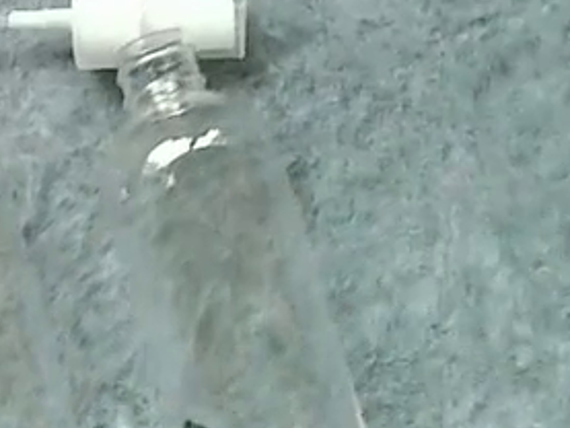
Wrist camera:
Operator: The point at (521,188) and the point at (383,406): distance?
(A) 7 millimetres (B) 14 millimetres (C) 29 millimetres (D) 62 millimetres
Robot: D
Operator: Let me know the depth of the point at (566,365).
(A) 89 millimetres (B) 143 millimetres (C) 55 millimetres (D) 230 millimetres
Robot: D
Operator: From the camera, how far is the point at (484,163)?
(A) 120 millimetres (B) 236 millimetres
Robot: B
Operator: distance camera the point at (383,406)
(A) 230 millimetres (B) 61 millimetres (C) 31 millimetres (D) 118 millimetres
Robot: A
